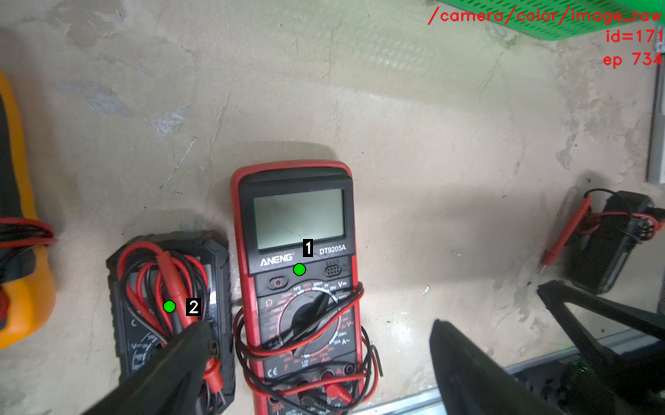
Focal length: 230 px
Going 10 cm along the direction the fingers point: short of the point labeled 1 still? Nope
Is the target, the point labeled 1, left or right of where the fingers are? Left
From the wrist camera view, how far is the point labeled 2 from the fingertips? Around 9.3 cm
